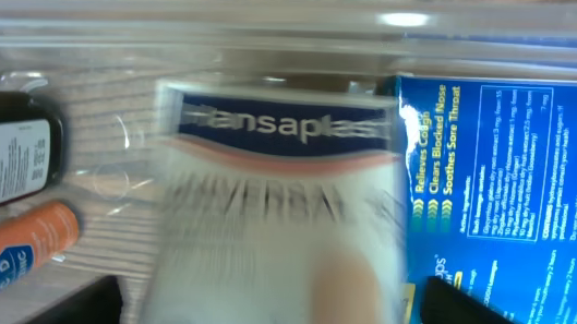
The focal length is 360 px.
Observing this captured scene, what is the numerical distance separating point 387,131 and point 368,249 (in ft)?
0.13

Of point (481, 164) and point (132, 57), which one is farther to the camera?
point (132, 57)

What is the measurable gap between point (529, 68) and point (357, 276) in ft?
0.39

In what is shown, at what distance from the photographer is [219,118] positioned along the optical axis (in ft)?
0.40

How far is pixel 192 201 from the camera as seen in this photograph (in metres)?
0.12

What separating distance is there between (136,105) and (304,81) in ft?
0.28

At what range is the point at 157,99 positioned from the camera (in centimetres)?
17.1

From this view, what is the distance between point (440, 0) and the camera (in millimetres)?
155

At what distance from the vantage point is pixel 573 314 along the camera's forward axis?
0.13 m

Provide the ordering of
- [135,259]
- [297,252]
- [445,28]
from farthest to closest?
1. [135,259]
2. [445,28]
3. [297,252]

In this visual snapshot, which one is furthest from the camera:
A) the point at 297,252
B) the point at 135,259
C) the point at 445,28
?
the point at 135,259

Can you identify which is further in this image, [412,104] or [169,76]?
[169,76]

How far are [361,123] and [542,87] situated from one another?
2.37 inches

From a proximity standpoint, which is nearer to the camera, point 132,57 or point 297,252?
point 297,252

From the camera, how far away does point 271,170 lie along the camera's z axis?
4.78 inches

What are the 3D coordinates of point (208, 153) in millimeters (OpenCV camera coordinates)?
(-28, -3, 124)

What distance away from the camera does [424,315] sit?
91 mm

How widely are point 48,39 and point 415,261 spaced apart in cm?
19.6

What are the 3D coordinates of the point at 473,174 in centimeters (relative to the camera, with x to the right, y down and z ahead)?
(6.3, 0.4, 12.5)

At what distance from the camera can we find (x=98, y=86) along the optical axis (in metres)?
0.17

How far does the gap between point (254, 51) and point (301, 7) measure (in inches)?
1.12

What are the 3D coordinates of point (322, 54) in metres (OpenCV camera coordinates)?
(0.015, -0.049, 0.162)

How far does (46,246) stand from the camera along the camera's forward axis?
165mm
